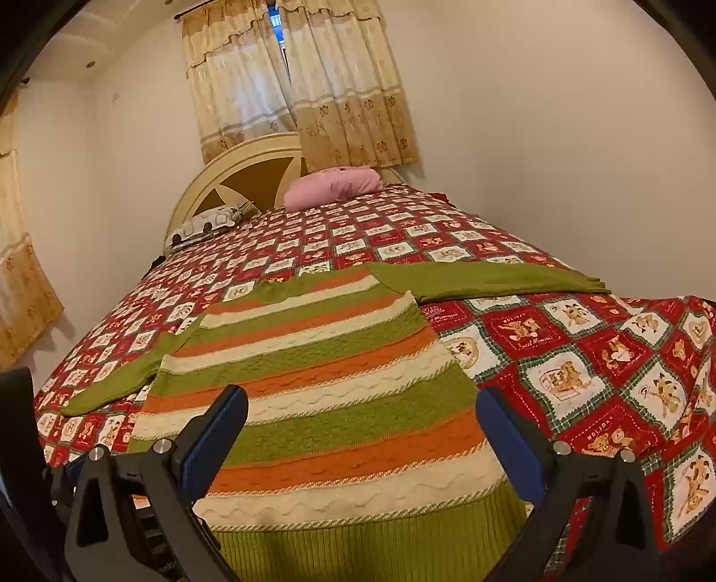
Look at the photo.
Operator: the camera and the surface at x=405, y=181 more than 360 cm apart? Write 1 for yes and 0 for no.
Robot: 0
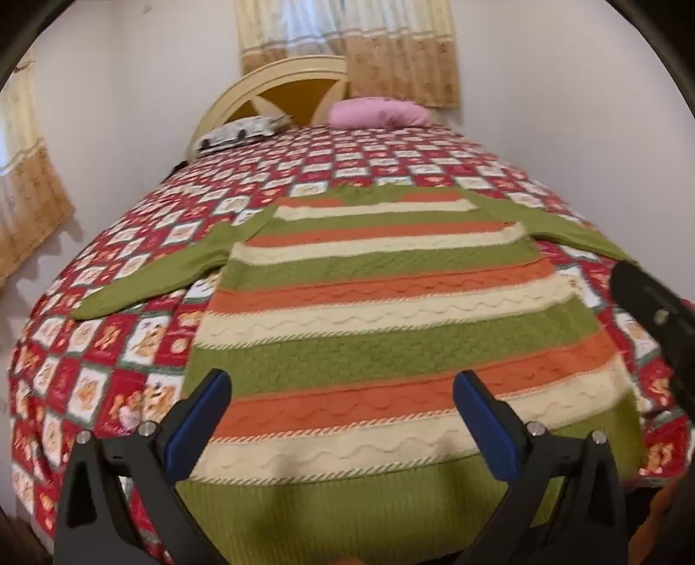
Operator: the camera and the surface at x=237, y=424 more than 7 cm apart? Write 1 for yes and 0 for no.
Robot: 1
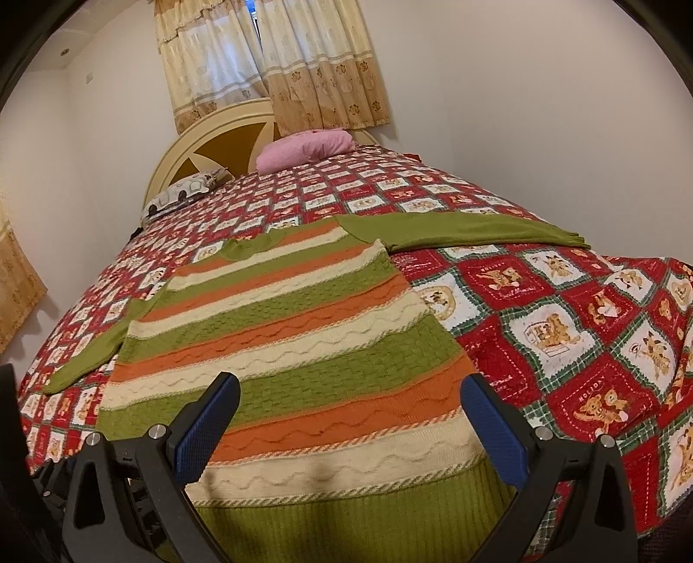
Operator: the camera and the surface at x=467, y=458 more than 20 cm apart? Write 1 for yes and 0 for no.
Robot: 0
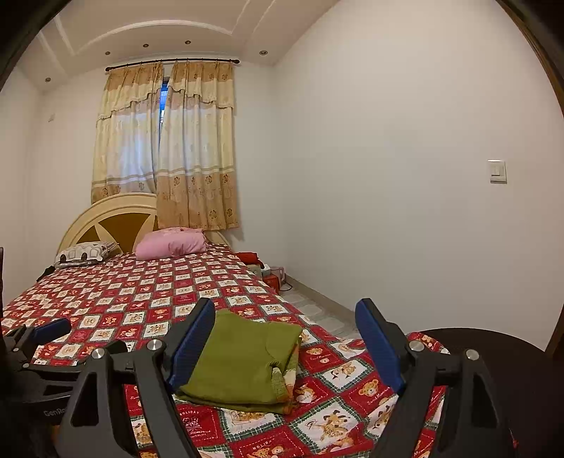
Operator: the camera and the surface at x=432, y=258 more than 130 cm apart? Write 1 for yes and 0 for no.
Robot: 0
